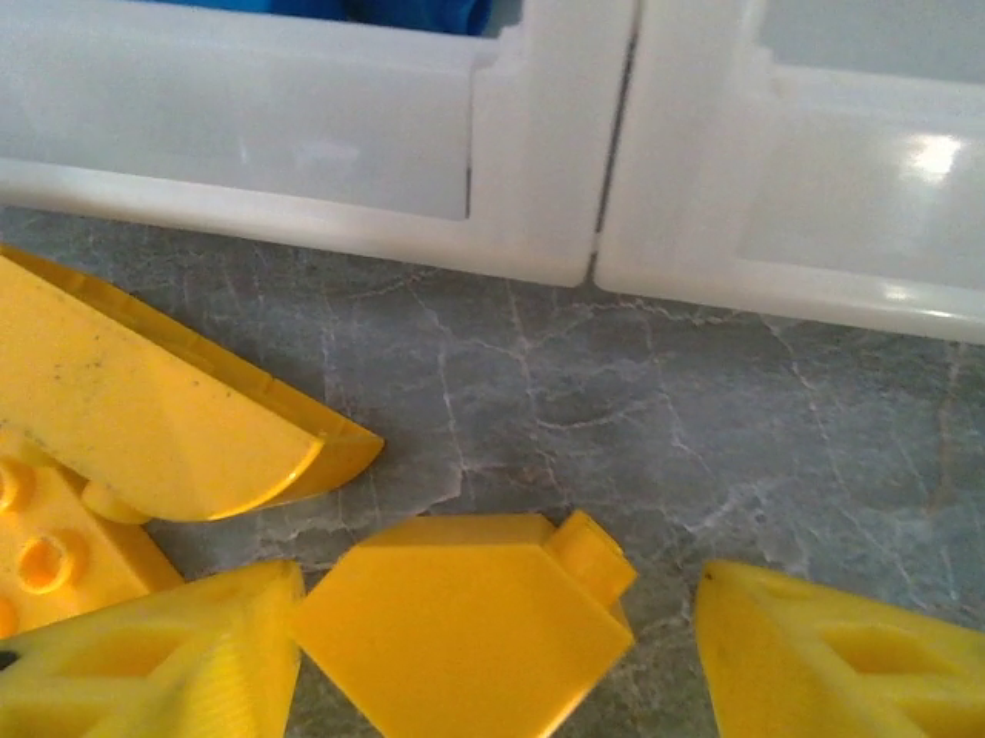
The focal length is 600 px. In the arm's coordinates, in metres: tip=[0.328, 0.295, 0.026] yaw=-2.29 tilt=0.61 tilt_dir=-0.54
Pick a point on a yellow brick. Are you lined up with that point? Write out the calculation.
Yellow brick: at (462, 623)
Spot straight below the gripper: (501, 590)
Offset right in the picture ≈ -0.002 m
Offset up in the picture ≈ 0.001 m
Picture right, in the arm's axes = (cos(yaw), sin(yaw)) = (cos(-2.29), sin(-2.29)) = (-0.659, -0.752)
Picture up, in the arm's axes = (-sin(yaw), cos(yaw)) = (0.752, -0.659)
Move = offset right × picture right + offset up × picture up = -0.002 × (-0.659, -0.752) + 0.001 × (0.752, -0.659) = (0.002, 0.001) m
New position = tip + move = (0.328, 0.295) + (0.002, 0.001) = (0.330, 0.296) m
Length of the move = √(0.002² + 0.001²) = 0.002 m
Lined up (within 0.02 m)? 0.002 < 0.02, so yes
